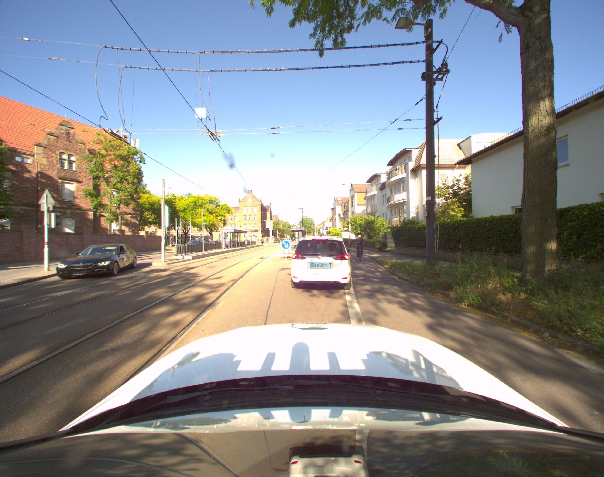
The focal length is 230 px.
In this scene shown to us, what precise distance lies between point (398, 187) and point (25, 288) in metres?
29.9

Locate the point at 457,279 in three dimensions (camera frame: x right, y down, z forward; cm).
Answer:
(403, 111, 604)

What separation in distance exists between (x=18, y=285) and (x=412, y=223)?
870 inches

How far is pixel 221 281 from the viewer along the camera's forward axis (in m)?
8.34

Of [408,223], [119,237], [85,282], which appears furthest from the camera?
[119,237]

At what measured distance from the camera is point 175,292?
263 inches

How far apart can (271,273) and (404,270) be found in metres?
5.83

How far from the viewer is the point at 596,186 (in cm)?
989

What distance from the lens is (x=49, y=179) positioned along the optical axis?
29134 mm

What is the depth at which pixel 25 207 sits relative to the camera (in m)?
27.8

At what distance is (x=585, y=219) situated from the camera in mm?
6345

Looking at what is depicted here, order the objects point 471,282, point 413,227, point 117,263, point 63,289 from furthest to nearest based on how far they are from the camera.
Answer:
point 413,227, point 117,263, point 63,289, point 471,282

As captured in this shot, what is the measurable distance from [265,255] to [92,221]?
30058 mm

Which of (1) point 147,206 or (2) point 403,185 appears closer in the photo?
(2) point 403,185

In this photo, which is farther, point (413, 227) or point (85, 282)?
point (413, 227)

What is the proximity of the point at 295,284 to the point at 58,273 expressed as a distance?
12.4 meters

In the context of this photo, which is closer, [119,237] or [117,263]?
[117,263]

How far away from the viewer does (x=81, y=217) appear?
104 feet

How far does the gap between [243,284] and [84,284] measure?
5.98m

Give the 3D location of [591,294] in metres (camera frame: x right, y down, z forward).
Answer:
(4.69, 0.93, 3.72)

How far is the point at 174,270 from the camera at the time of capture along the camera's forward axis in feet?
39.3

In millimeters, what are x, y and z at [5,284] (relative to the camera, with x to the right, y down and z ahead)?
(-10692, 1665, 8042)

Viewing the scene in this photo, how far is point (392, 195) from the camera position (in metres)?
29.5
